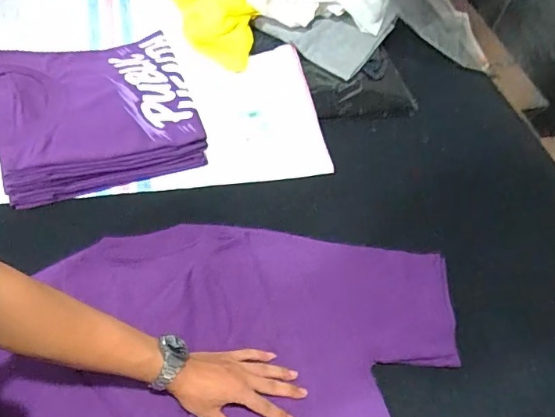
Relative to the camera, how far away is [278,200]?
0.823 meters

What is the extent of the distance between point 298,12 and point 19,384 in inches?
31.22

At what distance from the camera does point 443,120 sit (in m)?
0.962

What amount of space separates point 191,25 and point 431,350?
0.765 m

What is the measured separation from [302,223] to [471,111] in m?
0.422

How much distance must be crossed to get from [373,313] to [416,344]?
74 mm

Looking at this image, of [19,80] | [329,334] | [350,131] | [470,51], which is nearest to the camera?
[329,334]

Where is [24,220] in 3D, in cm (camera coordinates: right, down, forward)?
(-41.4, 2.0, 70.5)

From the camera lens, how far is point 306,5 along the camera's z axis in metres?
0.908

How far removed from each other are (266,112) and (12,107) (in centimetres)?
43.8

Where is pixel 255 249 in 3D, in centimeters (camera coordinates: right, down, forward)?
(-3.7, 6.6, 70.2)

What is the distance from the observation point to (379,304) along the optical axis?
2.258 ft

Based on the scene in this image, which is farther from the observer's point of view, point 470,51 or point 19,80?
point 470,51

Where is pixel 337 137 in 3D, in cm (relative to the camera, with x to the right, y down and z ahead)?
(10.6, -12.7, 87.8)

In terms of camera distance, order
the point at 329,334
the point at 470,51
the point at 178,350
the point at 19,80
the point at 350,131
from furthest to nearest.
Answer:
the point at 470,51 > the point at 350,131 > the point at 19,80 > the point at 329,334 > the point at 178,350

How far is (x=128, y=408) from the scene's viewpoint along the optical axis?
0.554 metres

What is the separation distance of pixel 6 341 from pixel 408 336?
52.7 cm

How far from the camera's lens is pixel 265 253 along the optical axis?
0.702 meters

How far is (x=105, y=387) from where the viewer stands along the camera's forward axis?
0.563 meters

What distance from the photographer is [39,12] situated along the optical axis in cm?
92.9

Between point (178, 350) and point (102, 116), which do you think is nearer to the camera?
point (178, 350)

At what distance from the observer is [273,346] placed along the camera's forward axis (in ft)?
2.107

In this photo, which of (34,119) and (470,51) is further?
(470,51)
